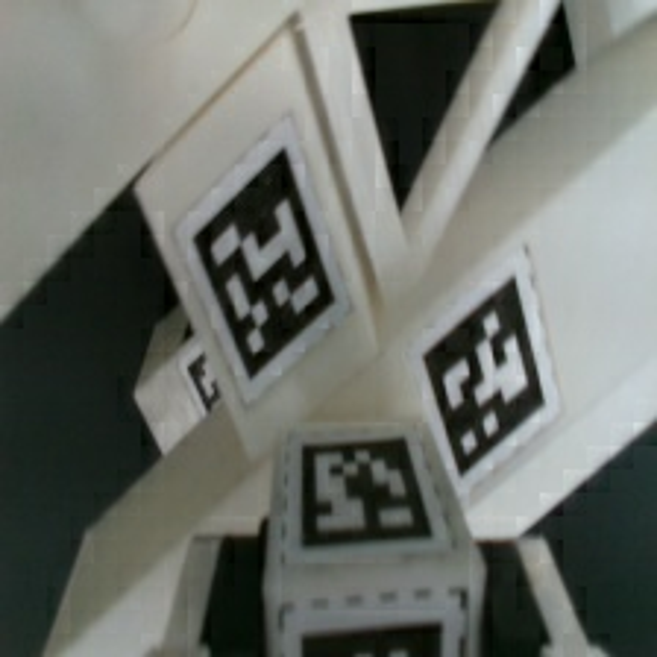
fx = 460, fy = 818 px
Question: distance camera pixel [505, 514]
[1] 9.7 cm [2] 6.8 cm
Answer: 1

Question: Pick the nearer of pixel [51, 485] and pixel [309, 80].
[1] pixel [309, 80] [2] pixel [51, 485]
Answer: 1

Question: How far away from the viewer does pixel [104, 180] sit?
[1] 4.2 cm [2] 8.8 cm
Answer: 2

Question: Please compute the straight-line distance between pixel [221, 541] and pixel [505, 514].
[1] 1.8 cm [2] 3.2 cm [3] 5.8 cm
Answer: 3

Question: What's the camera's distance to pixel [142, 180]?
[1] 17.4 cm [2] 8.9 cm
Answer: 2

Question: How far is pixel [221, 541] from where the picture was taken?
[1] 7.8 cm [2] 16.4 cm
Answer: 1

